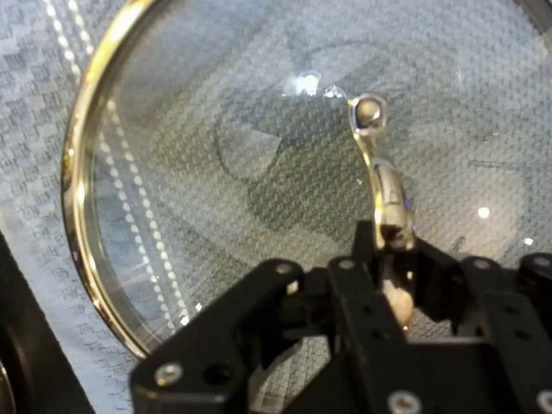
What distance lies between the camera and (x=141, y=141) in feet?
0.627

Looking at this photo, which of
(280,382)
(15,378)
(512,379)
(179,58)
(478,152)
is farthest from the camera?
(15,378)

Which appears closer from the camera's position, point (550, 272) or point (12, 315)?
point (550, 272)

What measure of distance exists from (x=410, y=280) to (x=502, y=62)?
127mm

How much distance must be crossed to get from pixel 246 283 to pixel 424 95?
130 mm

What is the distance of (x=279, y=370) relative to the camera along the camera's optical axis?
115 millimetres

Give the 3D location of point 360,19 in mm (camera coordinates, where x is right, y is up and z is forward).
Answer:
(36, 80, 179)

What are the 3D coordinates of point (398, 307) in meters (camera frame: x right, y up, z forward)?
(0.029, -0.024, 0.097)

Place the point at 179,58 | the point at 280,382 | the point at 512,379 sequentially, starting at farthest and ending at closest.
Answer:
the point at 179,58, the point at 280,382, the point at 512,379

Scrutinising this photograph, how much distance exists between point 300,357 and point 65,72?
0.488ft

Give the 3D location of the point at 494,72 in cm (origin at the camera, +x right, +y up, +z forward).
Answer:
(10.2, 6.3, 19.1)

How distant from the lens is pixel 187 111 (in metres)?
0.188

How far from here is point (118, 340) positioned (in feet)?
0.742

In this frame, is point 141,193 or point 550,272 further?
point 141,193

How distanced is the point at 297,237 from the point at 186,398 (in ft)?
0.444

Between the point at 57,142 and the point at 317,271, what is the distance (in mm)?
135

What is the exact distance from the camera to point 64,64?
179 millimetres

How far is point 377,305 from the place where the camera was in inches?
3.89

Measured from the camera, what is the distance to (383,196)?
0.505ft

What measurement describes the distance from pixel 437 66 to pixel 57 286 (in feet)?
0.684

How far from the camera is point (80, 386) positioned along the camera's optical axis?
0.235 metres

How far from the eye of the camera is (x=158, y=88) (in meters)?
0.184

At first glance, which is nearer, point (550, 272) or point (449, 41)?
point (550, 272)
